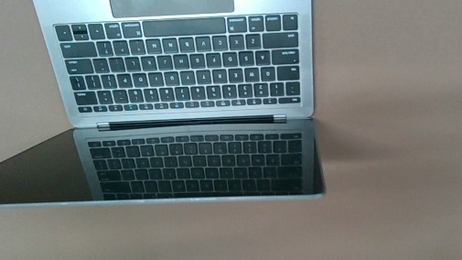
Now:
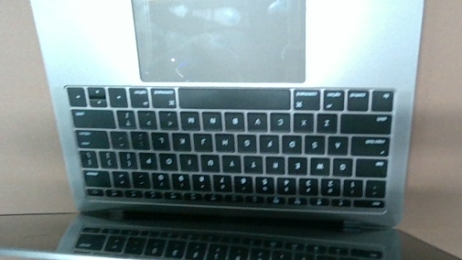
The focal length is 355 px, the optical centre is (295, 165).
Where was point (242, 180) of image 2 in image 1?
[197, 90]
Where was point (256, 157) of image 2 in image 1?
[205, 71]
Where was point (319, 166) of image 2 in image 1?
[251, 74]
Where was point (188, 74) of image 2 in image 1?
[148, 10]
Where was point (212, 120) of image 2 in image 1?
[170, 44]
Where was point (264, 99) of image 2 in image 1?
[206, 26]
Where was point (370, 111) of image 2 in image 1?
[282, 30]
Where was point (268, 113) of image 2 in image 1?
[210, 36]
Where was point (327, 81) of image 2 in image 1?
[249, 9]
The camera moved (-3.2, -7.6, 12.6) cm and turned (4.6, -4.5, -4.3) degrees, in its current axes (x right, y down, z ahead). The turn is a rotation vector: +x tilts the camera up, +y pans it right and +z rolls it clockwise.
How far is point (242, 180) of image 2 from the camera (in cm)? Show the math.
In image 1: (197, 90)
Lens distortion: small
With the camera's turn undone = (197, 90) rotated by (-4.6, 4.5, 4.3) degrees = (232, 115)
Disparity in y = 115 - 180 = -65 px
Pixels from centre = 115 - 165 = -50 px
Depth = (focal length * move down - pixels from centre * move ahead) / disparity = (355 * (-7.6) - (-50) * 12.6) / (-65) = (-2698 - (-630)) / (-65) = -2068 / (-65) = 31.8 cm
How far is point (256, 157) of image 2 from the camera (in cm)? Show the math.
In image 1: (205, 71)
Lens distortion: small
With the camera's turn undone = (205, 71) rotated by (-4.6, 4.5, 4.3) degrees = (241, 97)
Disparity in y = 97 - 157 = -60 px
Pixels from centre = 97 - 165 = -68 px
Depth = (focal length * move down - pixels from centre * move ahead) / disparity = (355 * (-7.6) - (-68) * 12.6) / (-60) = (-2698 - (-856.8)) / (-60) = -1841.2 / (-60) = 30.7 cm
